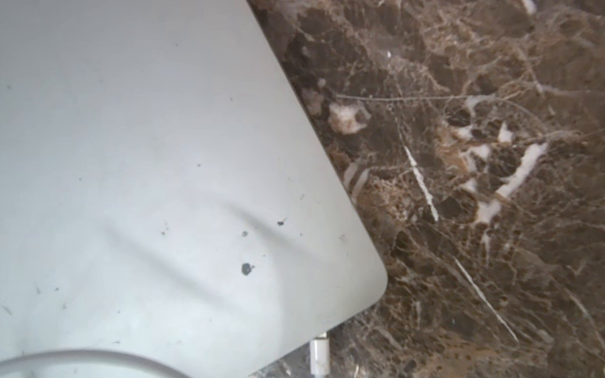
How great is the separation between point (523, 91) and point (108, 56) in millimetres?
159

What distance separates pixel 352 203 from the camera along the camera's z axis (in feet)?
0.431

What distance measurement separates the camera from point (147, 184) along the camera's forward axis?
133 millimetres

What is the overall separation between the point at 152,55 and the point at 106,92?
2.1 cm

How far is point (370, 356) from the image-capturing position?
12.9 centimetres

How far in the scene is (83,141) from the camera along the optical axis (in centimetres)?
13.8

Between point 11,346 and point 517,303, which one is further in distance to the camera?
point 11,346

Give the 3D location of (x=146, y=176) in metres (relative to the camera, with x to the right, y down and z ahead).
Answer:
(-0.056, -0.004, 0.133)

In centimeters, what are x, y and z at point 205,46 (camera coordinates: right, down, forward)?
(-3.4, -4.8, 13.0)

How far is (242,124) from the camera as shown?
0.416 feet

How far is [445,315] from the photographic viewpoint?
124mm

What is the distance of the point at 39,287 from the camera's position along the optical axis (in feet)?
0.458

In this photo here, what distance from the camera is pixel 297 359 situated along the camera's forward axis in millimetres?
134

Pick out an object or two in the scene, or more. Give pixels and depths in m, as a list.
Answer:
- small white charger connector (320,353): 0.123 m

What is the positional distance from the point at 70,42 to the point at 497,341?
197 mm

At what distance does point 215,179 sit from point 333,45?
0.068 metres

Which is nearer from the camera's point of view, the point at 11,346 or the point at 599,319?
the point at 599,319

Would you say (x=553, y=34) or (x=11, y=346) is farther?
(x=11, y=346)
